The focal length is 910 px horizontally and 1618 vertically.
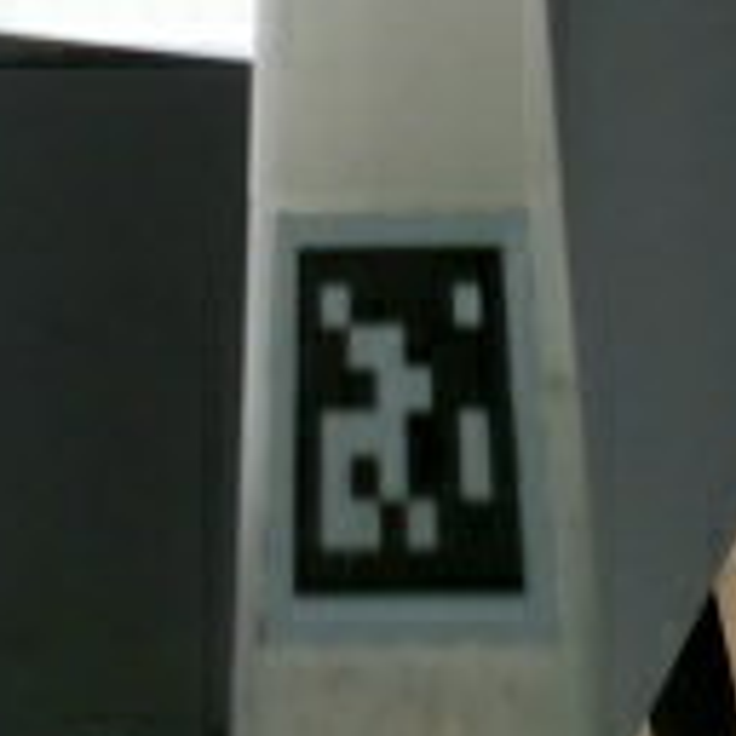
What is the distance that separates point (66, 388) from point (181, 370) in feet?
0.125

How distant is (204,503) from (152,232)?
3.27 inches

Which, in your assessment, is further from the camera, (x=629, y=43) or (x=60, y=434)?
(x=60, y=434)

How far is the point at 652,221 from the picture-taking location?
29.0 cm

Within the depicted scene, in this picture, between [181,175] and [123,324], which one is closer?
[181,175]

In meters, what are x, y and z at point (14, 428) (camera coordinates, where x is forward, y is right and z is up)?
(0.307, -0.120, -0.012)

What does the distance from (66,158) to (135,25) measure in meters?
0.067

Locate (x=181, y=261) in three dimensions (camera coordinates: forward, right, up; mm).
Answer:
(278, -58, 18)

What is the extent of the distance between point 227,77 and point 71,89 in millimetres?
42

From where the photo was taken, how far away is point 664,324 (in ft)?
1.033

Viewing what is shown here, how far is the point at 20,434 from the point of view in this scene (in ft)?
1.015

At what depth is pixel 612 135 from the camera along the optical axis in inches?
10.68

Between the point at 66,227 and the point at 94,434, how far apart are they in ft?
0.194

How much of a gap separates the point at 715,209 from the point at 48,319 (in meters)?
0.212

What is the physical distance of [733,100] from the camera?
10.63 inches

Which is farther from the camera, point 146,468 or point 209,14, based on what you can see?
point 146,468

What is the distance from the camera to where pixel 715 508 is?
1.224 ft

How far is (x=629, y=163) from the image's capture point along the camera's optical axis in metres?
0.278

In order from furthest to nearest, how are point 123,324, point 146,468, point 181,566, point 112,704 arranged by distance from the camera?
1. point 112,704
2. point 181,566
3. point 146,468
4. point 123,324

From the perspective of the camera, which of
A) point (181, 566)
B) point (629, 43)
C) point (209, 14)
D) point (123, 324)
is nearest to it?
point (209, 14)

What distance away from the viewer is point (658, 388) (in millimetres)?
331

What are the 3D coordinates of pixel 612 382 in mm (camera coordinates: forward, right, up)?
(327, 87, -3)

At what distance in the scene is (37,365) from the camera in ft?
0.964
